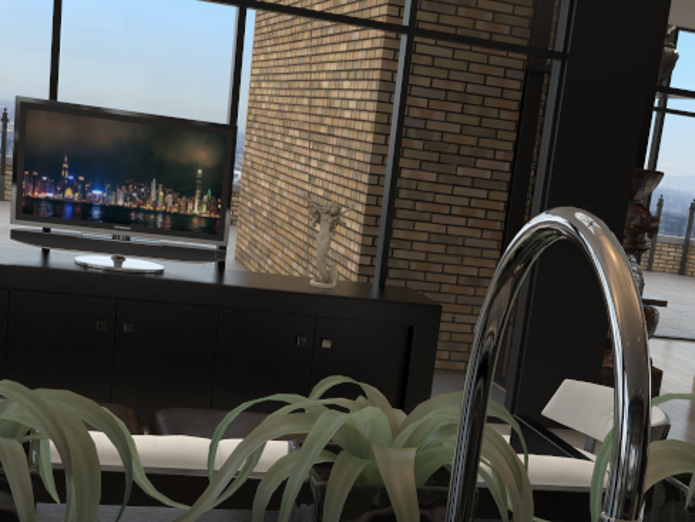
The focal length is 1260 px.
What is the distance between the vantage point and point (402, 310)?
612 cm

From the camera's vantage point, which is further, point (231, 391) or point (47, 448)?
point (231, 391)

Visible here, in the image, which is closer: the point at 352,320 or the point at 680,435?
the point at 352,320

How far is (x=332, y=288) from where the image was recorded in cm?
628

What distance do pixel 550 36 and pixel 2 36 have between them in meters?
2.76

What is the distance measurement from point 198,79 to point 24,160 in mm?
1036

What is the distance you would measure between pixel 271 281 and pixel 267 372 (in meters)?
0.46

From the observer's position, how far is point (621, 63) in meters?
6.93

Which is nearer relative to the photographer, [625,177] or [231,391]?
[231,391]

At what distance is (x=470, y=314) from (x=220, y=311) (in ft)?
5.34

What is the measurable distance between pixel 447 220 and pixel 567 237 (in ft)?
20.4

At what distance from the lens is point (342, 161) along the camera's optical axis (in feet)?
22.2

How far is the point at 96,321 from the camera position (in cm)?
591

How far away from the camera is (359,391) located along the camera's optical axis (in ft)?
20.4

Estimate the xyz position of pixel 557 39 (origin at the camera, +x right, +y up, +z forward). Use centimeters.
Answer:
(113, 118, 694)

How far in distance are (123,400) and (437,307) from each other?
5.10 feet

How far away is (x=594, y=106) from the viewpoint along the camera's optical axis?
693 cm

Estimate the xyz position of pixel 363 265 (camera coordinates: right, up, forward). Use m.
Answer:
(0.09, -0.03, 6.87)

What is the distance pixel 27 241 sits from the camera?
19.8ft

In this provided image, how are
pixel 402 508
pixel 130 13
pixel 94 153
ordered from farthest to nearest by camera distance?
pixel 130 13 > pixel 94 153 > pixel 402 508

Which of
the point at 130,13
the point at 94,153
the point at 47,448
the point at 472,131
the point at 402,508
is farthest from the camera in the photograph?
the point at 472,131

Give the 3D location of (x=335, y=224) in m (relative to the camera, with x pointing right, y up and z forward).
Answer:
(-0.06, 0.17, 6.29)

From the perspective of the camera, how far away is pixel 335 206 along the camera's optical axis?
20.6 ft
